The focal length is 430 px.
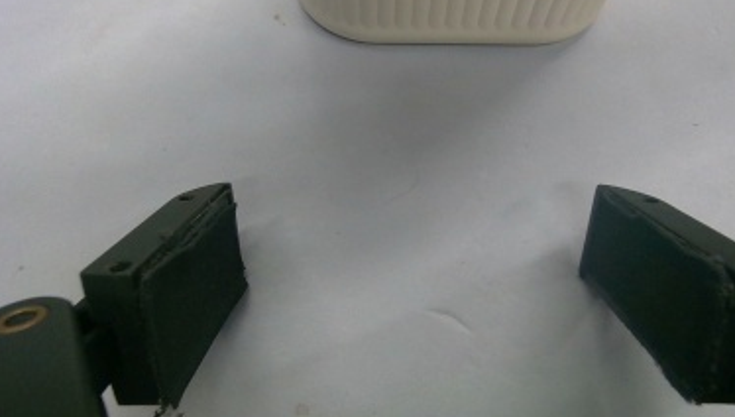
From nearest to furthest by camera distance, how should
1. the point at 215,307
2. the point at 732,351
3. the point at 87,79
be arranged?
the point at 732,351
the point at 215,307
the point at 87,79

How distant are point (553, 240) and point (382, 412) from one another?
0.058 meters

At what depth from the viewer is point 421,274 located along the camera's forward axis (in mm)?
102

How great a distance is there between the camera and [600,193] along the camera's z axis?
85 millimetres

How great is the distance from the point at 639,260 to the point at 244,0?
136mm

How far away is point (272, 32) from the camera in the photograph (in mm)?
136

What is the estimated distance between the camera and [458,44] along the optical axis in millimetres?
133

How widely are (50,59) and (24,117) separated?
0.021 metres

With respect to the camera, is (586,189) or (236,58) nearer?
(586,189)

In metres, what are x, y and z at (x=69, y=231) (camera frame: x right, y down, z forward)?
(-0.074, 0.006, 0.109)

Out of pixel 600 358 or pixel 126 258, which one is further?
pixel 600 358

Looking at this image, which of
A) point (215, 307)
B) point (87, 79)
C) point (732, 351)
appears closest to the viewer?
point (732, 351)

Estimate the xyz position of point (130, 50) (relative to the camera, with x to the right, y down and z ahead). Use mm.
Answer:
(-72, -48, 134)

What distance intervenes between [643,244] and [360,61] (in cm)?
9.2

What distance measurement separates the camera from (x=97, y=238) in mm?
107

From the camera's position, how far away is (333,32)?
0.439ft

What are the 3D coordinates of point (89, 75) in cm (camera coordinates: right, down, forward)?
(-8.2, -3.9, 13.0)

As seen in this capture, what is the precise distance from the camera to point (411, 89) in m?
0.125

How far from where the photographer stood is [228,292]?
90 mm

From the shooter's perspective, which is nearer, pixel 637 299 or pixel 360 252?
pixel 637 299

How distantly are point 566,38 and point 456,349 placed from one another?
0.103 meters

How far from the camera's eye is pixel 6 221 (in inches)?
4.33

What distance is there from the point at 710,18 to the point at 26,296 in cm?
21.2
